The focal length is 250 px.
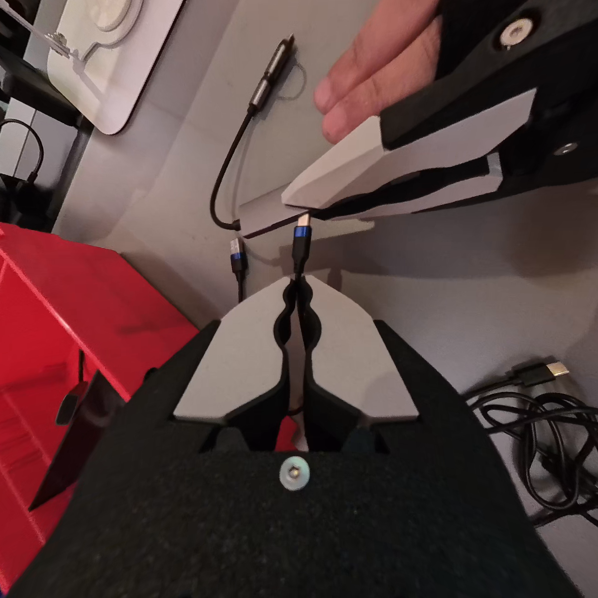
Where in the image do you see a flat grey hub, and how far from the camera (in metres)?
(258, 213), 0.153 metres

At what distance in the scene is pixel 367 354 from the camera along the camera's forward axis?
0.08 m

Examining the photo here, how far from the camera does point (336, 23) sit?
18.6 centimetres

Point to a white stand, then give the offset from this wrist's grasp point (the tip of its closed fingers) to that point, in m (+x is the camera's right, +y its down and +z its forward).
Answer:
(106, 58), offset (-0.203, -0.246, 0.124)

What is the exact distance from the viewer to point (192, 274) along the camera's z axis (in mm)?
243

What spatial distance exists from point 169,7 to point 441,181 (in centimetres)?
31.2

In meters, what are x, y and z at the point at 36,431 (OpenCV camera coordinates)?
(-0.273, 0.137, 0.261)

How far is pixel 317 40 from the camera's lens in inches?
7.56

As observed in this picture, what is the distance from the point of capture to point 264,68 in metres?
0.21

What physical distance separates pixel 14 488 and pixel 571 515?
1.379 feet

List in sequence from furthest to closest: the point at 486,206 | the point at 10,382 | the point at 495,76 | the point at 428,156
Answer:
the point at 10,382 > the point at 486,206 > the point at 428,156 > the point at 495,76

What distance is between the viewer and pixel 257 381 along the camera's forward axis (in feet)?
0.24

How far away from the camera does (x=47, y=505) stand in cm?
22.3

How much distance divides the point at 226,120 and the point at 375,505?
27.6cm

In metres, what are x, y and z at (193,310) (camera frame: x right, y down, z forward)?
(-0.103, 0.012, 0.244)

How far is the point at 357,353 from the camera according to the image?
81 mm

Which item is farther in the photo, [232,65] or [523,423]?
[232,65]

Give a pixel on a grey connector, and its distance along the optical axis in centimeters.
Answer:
(272, 71), 19.5 centimeters

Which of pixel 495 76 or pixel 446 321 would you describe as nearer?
pixel 495 76

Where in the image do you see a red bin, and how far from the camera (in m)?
[64, 323], 0.146 m

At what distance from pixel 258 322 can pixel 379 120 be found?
0.08 metres
